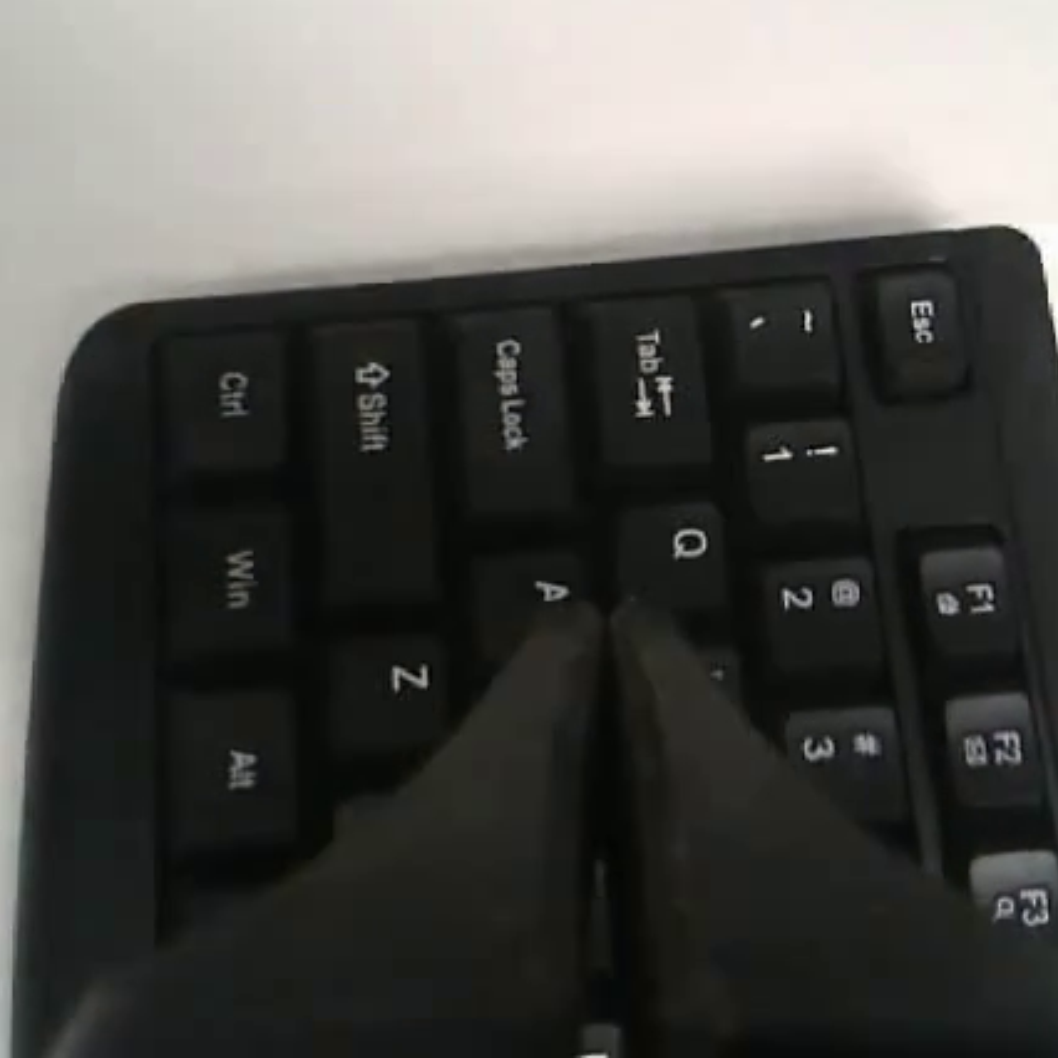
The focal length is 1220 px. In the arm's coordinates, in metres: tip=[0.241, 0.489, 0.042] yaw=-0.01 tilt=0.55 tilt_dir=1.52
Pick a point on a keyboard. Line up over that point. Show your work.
Keyboard: pixel (296, 515)
Going straight down, the gripper lands at: (579, 722)
Offset right in the image: about -0.038 m
Offset up in the image: about 0.027 m
Image right, in the arm's axes = (cos(yaw), sin(yaw)) = (cos(-0.01), sin(-0.01)) = (1.000, -0.010)
Image up, in the arm's axes = (-sin(yaw), cos(yaw)) = (0.010, 1.000)
Move = offset right * image right + offset up * image up = -0.038 * (1.000, -0.010) + 0.027 * (0.010, 1.000) = (-0.038, 0.027) m
Target = tip + move = (0.241, 0.489) + (-0.038, 0.027) = (0.203, 0.516) m
Length of the move = sqrt((-0.038)^2 + 0.027^2) = 0.047 m
Lined up before the move (within 0.02 m)? 0.047 >= 0.02, so no
